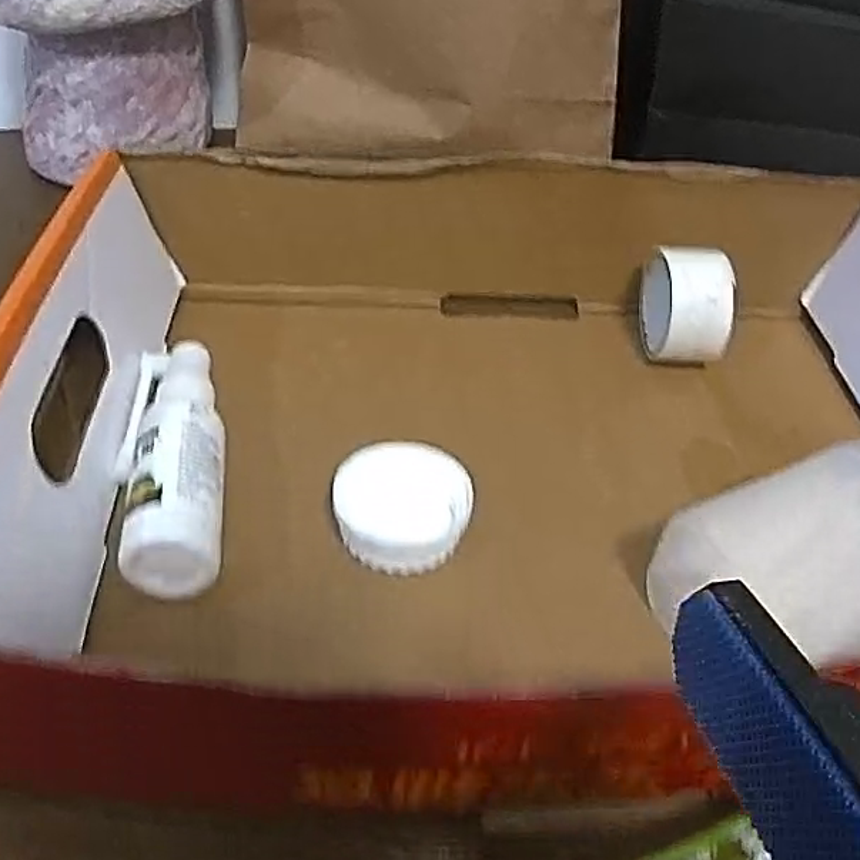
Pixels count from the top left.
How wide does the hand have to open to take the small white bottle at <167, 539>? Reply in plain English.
About 0.027 meters.
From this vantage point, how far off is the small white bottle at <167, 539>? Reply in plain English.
0.228 meters, roughly.
